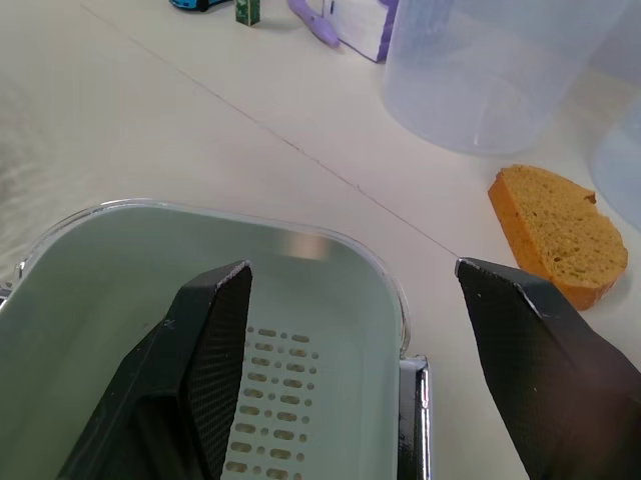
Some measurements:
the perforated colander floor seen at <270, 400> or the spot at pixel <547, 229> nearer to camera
the perforated colander floor seen at <270, 400>
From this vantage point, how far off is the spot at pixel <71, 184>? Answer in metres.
0.263m
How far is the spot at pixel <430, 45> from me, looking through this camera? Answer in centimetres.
29.4cm
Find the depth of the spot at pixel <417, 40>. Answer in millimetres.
298mm
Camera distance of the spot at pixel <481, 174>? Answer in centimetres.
32.0cm
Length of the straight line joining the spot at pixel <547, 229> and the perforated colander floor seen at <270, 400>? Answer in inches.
8.0in
